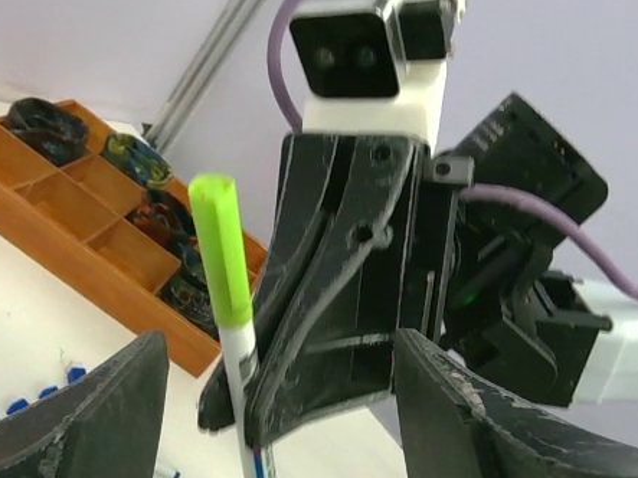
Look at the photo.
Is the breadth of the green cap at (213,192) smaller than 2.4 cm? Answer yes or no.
yes
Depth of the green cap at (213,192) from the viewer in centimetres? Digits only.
13.4
